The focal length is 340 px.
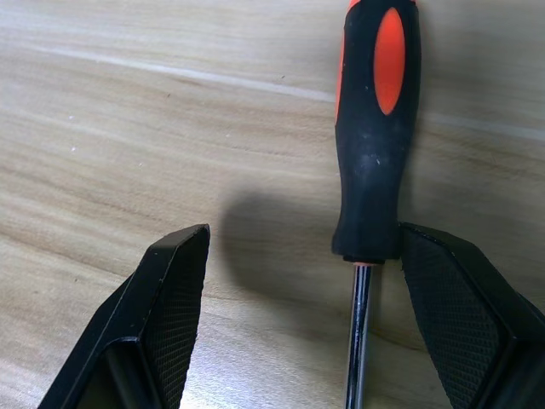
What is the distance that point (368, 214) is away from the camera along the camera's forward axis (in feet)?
0.315

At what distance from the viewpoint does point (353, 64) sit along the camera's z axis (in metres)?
0.101

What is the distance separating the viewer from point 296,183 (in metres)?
0.120

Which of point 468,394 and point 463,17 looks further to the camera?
point 463,17

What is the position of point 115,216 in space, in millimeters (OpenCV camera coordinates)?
(-61, 4, 130)

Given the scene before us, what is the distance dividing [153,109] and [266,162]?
0.054 meters

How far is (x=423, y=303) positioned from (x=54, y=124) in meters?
0.159

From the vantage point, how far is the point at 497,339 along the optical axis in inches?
2.29

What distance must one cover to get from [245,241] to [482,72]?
102mm

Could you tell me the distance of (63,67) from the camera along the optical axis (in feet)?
0.496

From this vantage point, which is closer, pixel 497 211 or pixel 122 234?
pixel 497 211

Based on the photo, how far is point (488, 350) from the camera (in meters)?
0.060

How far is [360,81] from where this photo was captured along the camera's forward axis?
9.9 cm

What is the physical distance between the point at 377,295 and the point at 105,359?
0.257 ft

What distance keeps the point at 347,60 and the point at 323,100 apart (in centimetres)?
2.2

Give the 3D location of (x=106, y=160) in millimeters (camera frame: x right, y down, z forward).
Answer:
(-68, -19, 136)

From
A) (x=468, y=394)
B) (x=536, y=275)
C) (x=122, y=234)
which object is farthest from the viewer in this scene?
(x=122, y=234)

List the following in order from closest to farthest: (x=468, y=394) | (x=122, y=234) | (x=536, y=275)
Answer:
(x=468, y=394)
(x=536, y=275)
(x=122, y=234)

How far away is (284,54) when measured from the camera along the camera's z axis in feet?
0.429

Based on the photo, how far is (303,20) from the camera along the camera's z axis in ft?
0.433

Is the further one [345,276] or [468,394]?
[345,276]

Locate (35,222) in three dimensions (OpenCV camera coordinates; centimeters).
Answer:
(-9.7, 0.7, 13.6)

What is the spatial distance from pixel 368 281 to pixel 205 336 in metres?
0.058
